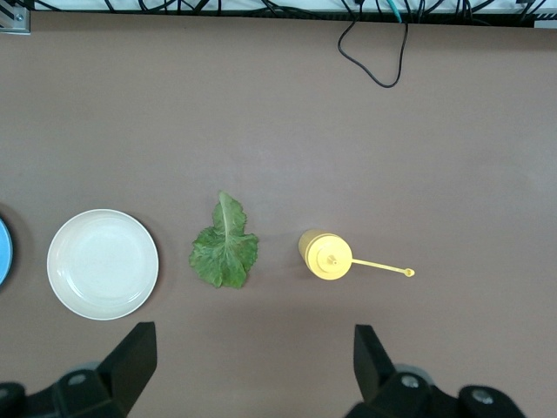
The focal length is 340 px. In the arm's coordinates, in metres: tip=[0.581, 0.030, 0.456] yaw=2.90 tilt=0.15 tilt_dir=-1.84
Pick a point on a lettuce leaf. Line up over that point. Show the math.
Lettuce leaf: at (223, 256)
Where the gripper would land: (271, 250)
Offset right in the image: about -0.087 m
Offset up in the image: about -0.008 m
Image right, in the arm's axes = (cos(yaw), sin(yaw)) = (cos(2.90), sin(2.90)) = (-0.971, 0.239)
Image up, in the arm's axes = (-sin(yaw), cos(yaw)) = (-0.239, -0.971)
Move = offset right * image right + offset up * image up = -0.087 * (-0.971, 0.239) + (-0.008) * (-0.239, -0.971) = (0.086, -0.013) m
New position = tip + move = (0.581, 0.030) + (0.086, -0.013) = (0.667, 0.017) m
Distance to move = sqrt(0.086^2 + (-0.013)^2) = 0.087 m
Lined up before the move (within 0.02 m)? 0.087 >= 0.02, so no
